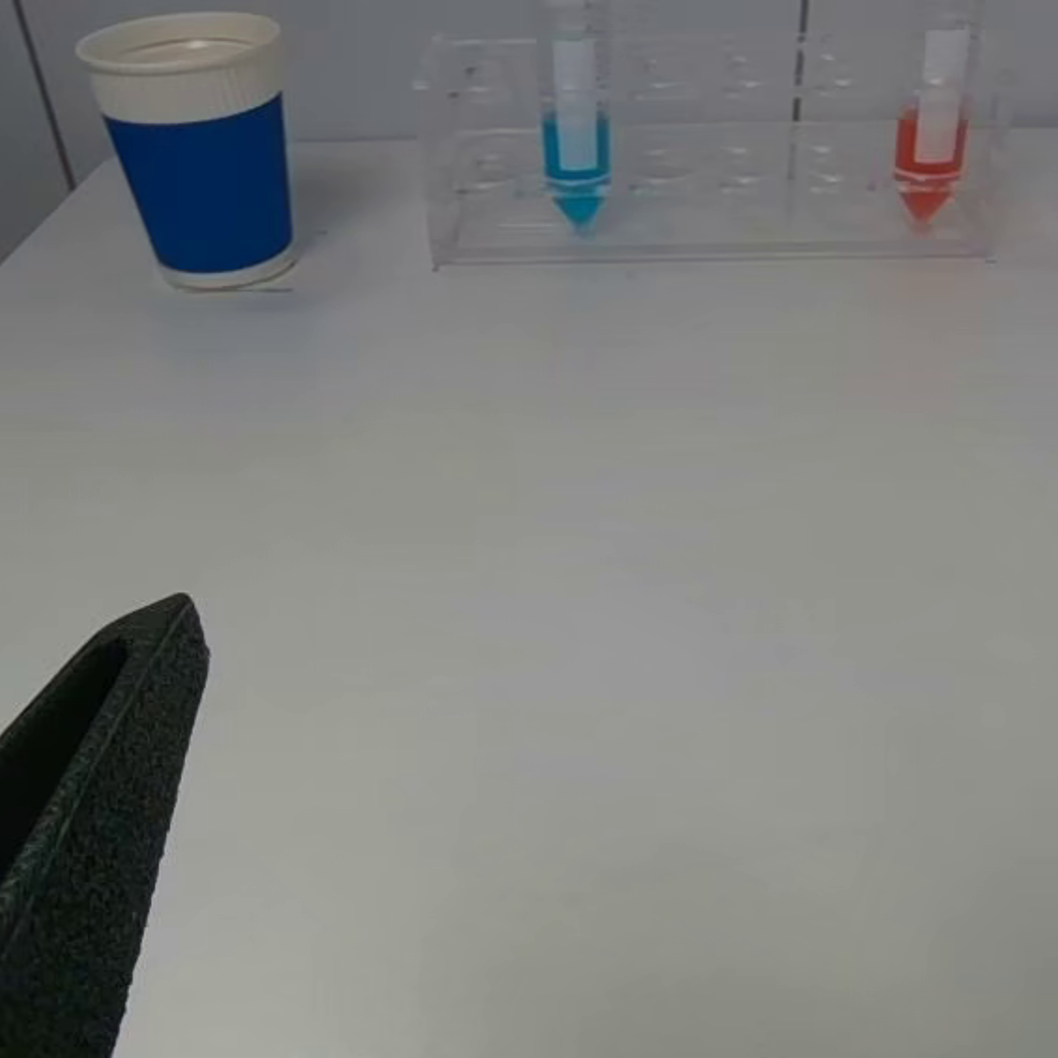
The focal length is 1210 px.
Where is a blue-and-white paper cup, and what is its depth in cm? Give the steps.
Position in the image: (185, 68)
Edge pixels: (118, 157), (284, 145)
Span in the image = √((284 - 118)² + (157 - 145)²) = 166 px
Real span ≈ 6.5 cm
Depth = focal length · real span / span in the image = 1210 · 6.5 / 166 = 47.4 cm
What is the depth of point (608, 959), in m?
0.250
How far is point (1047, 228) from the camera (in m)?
0.530
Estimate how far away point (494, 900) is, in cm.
26.1
